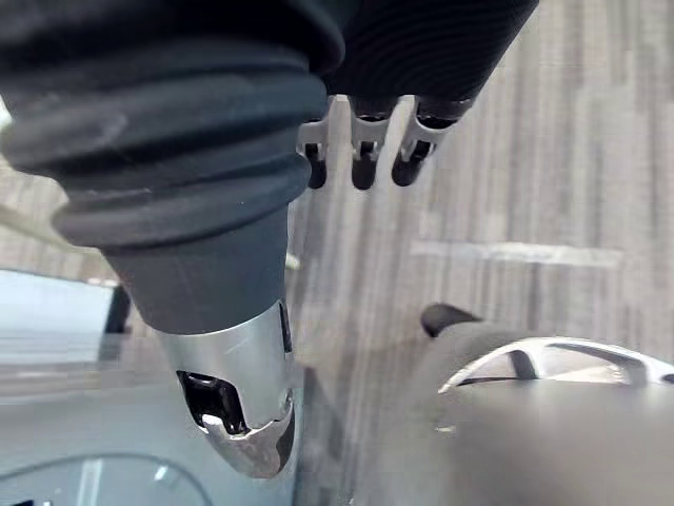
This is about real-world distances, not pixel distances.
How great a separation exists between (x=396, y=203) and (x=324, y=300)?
0.235 meters

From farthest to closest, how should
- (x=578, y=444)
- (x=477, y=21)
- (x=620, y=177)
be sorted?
1. (x=620, y=177)
2. (x=578, y=444)
3. (x=477, y=21)

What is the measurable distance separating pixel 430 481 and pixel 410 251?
1.518ft

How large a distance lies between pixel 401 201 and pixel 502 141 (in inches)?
8.12

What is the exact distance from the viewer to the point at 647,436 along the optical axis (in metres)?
0.137

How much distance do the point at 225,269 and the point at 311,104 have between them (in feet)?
0.112

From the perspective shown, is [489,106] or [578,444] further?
[489,106]

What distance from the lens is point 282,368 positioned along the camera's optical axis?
0.281ft

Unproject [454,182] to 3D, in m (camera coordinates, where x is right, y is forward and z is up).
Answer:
(0.229, 0.589, 0.151)

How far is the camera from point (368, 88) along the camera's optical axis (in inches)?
3.56

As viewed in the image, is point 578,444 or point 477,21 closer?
point 477,21

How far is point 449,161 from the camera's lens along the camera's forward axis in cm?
60.2

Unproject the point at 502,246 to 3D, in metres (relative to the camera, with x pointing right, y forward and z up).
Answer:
(0.291, 0.538, 0.031)

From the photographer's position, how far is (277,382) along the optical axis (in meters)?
0.085

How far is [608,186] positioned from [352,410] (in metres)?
0.562

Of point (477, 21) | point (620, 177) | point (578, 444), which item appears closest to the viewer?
point (477, 21)

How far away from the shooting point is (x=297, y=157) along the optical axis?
2.47 inches

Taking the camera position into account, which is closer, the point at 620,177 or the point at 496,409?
the point at 496,409

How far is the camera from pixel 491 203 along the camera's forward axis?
0.560m

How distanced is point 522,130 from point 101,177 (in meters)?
0.688

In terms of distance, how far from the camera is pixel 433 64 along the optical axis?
0.081m

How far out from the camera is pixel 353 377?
1.864ft

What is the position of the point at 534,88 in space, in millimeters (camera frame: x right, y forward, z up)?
(375, 583, 325)
